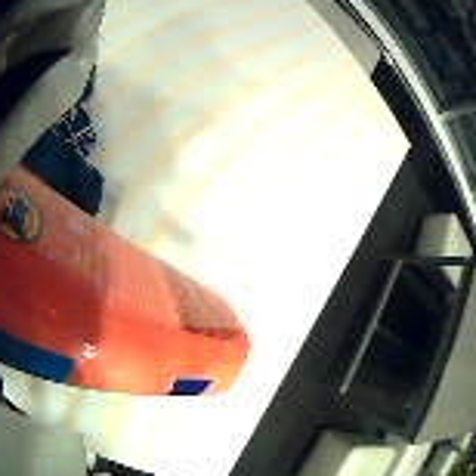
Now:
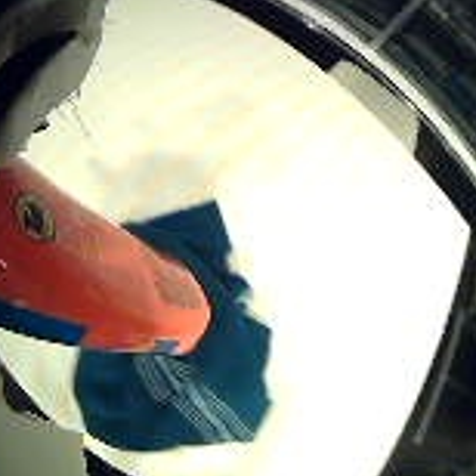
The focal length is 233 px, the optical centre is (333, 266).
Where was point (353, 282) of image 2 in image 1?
[230, 151]
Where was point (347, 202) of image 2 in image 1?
[245, 67]
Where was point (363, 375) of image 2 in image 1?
[229, 274]
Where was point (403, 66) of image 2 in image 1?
[381, 11]
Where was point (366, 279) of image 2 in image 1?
[250, 152]
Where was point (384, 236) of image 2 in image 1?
[287, 112]
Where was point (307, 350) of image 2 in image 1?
[150, 223]
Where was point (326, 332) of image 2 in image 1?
[179, 203]
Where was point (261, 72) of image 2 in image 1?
out of view
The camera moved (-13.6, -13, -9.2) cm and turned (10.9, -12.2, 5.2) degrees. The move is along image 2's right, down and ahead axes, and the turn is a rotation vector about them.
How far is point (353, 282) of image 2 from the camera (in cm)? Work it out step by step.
Match in image 1: (230, 151)
Lens distortion: too large to triangulate
Depth by eye ~ 46.1 cm
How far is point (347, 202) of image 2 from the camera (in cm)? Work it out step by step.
Match in image 1: (245, 67)
Lens distortion: too large to triangulate
Depth by eye ~ 48.8 cm
